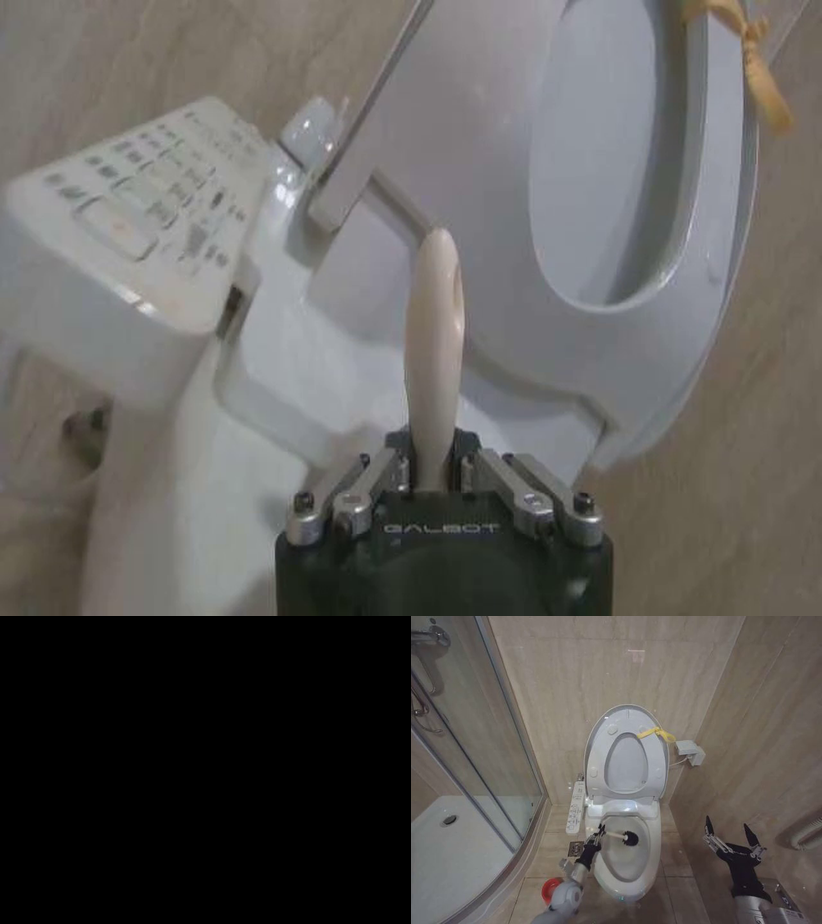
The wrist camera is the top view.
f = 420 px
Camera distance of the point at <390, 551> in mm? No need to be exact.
110
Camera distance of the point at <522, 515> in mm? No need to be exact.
115
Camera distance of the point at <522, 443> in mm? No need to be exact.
420
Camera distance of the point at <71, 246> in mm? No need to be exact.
132
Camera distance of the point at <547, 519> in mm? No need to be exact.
113
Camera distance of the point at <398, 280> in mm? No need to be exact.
336
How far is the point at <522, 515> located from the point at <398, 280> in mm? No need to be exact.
233
